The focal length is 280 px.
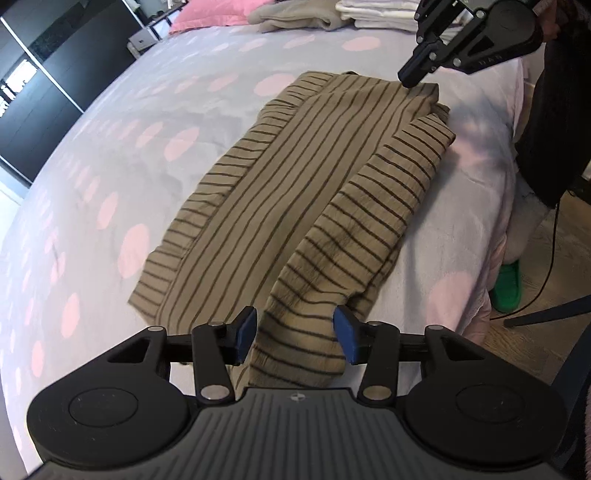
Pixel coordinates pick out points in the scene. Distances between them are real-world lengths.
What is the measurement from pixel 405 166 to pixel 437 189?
42 mm

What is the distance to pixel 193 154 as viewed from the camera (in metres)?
0.355

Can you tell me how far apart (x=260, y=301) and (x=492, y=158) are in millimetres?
251

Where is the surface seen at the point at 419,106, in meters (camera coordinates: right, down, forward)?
(0.116, -0.131, 0.219)

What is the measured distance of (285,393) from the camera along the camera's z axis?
0.198 feet

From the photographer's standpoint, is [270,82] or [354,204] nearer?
[354,204]

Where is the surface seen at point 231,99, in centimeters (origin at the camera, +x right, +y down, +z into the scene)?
(-10.9, -24.0, 40.0)

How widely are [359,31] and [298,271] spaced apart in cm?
50.0

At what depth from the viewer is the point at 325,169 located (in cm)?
22.6

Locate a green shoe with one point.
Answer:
(508, 284)

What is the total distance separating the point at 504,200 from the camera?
203 millimetres

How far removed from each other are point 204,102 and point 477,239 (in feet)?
1.544

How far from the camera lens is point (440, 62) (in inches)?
6.32

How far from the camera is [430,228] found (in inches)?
7.88

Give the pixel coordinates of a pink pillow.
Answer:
[218,13]

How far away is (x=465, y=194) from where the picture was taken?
0.667ft

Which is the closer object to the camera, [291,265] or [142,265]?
[291,265]

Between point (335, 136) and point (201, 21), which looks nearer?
point (335, 136)

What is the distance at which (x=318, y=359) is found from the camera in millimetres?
157
